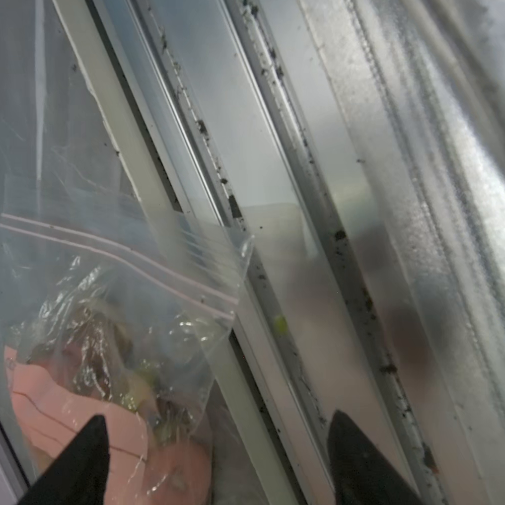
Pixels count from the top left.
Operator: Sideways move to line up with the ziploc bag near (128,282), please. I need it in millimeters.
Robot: Should be 41 millimeters to the left.
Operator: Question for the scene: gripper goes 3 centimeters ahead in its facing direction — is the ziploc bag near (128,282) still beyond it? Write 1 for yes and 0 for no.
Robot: 1
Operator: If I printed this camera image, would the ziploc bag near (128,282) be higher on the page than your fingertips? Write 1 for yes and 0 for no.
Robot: 1.
